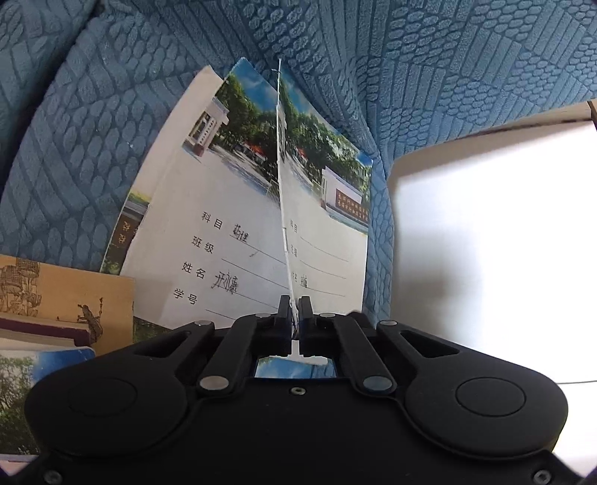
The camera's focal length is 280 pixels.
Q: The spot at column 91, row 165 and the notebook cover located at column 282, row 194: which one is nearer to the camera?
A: the spot at column 91, row 165
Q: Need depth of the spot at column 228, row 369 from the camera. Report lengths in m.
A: approx. 0.06 metres
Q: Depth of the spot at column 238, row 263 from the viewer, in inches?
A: approx. 6 inches
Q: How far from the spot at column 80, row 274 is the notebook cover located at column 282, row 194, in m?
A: approx. 0.13 metres
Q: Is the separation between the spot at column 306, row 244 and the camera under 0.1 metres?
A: no
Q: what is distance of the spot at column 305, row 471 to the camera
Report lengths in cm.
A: approx. 4 centimetres
